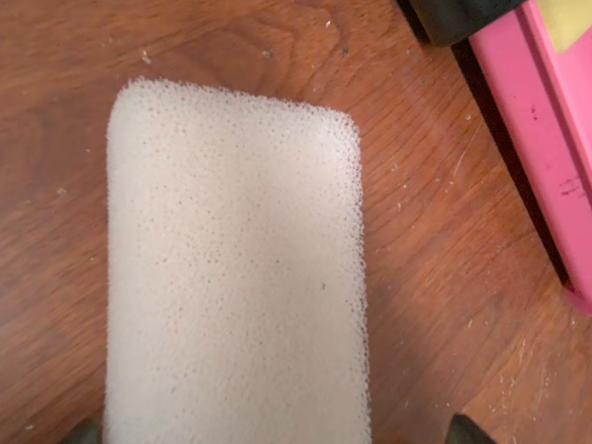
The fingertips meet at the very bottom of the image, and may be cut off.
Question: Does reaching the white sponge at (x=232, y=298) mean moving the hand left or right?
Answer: It's left for the white sponge at (x=232, y=298).

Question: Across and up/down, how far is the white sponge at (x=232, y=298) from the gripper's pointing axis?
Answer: You'd move 0.012 m left and 0.025 m up.

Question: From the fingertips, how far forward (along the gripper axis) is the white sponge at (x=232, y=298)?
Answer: Around 0.020 m forward.

